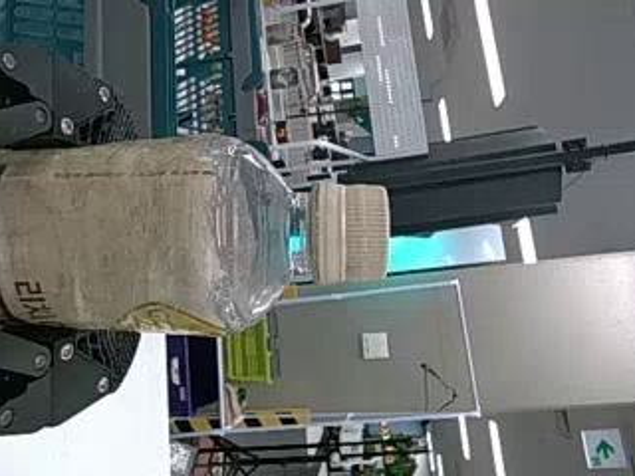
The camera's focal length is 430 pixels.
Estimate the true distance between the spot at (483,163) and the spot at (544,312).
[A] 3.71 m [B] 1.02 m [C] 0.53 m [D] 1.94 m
B
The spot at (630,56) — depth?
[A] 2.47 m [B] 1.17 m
A
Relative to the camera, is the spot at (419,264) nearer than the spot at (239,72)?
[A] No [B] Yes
A
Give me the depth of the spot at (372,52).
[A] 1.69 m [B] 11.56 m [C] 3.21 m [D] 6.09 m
A
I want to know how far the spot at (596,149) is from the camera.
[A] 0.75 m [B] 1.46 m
B
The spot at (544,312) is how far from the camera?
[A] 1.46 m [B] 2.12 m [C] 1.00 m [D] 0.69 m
B
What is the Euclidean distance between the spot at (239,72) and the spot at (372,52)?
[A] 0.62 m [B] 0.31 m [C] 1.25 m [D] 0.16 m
C
